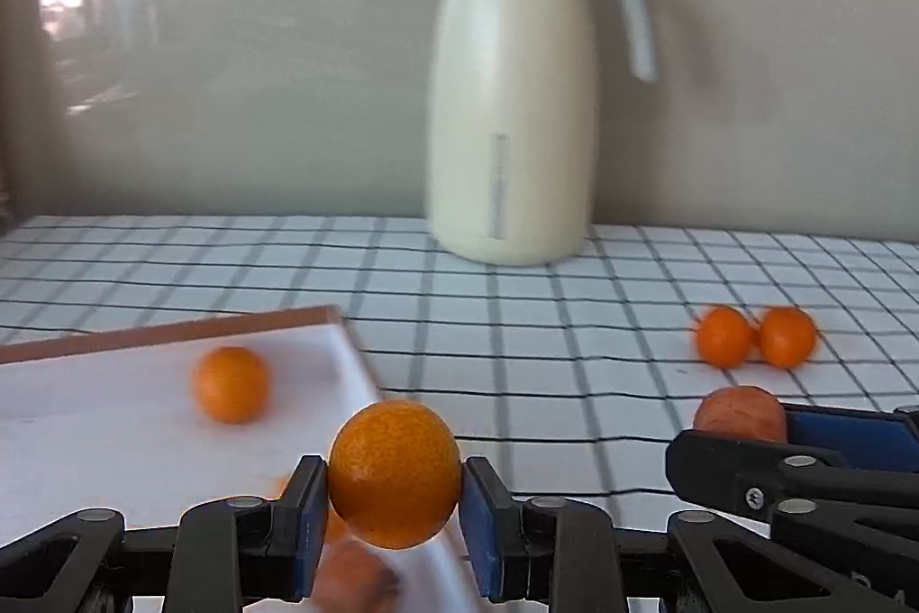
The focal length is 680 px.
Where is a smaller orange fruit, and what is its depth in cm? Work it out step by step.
Position in the image: (232, 378)
Opposite edges: (191, 385), (269, 385)
Apparent size = 269 − 191 = 78 px
True size ≈ 4.0 cm
Depth = focal length × true size / apparent size = 680 × 4.0 / 78 = 34.9 cm
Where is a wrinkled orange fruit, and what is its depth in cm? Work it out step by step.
Position in the image: (393, 467)
Opposite edges: (394, 400), (394, 549)
Apparent size = 549 − 400 = 149 px
True size ≈ 3.3 cm
Depth = focal length × true size / apparent size = 680 × 3.3 / 149 = 15.1 cm
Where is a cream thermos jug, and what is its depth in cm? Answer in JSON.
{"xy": [513, 60], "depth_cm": 45.4}
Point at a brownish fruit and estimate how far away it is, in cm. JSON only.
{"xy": [753, 414], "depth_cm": 16.1}
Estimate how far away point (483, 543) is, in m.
0.112
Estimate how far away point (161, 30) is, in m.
0.602
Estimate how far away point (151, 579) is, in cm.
9.1
